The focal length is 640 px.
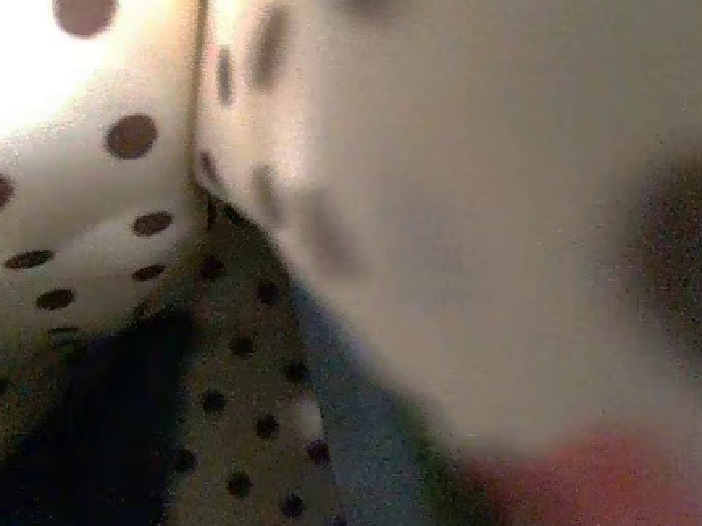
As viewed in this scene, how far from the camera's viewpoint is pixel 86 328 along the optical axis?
77mm

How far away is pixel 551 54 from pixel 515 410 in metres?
0.031

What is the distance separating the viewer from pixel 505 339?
5.8 cm

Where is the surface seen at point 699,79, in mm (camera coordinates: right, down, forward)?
(22, -12, 42)

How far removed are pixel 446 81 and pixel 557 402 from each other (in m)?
0.028

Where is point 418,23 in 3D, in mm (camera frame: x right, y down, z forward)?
(5, -17, 45)

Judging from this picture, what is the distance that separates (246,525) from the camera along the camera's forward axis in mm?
87

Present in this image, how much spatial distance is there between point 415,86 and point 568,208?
0.64 inches

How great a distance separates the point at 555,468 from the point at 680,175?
2.7 centimetres

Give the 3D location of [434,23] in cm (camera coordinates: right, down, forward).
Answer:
(0.6, -1.7, 4.5)

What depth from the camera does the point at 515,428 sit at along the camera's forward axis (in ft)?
0.193

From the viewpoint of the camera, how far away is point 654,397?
4.7 centimetres

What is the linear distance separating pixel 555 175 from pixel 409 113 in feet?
0.046

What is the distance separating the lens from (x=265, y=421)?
9.9 cm

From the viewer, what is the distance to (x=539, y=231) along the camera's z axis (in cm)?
5.0

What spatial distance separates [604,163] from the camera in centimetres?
4.6

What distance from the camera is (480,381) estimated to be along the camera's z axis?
62 mm
